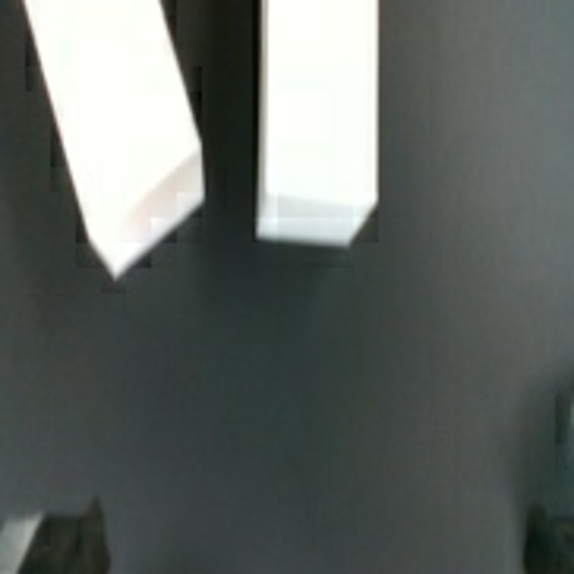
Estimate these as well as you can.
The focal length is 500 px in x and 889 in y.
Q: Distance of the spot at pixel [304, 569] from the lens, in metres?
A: 0.152 m
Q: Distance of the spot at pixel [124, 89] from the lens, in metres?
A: 0.126 m
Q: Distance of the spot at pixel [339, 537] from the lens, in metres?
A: 0.154 m
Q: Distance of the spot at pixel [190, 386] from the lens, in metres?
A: 0.153 m
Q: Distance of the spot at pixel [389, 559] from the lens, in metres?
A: 0.155 m
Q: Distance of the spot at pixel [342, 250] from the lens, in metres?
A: 0.163 m
